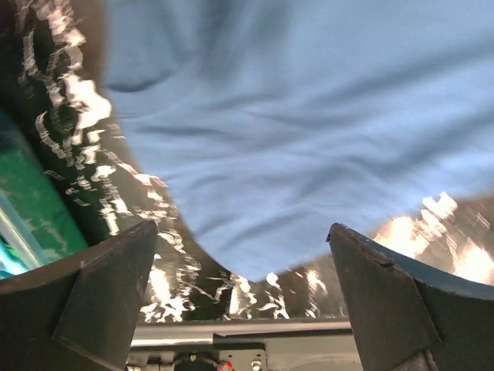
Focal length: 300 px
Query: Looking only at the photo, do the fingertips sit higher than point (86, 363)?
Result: Yes.
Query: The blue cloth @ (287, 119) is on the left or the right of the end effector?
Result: Hmm, right.
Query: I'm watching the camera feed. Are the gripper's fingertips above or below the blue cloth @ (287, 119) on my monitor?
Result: In the camera image, the gripper's fingertips are below the blue cloth @ (287, 119).
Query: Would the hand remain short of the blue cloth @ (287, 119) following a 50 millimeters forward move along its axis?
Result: Yes
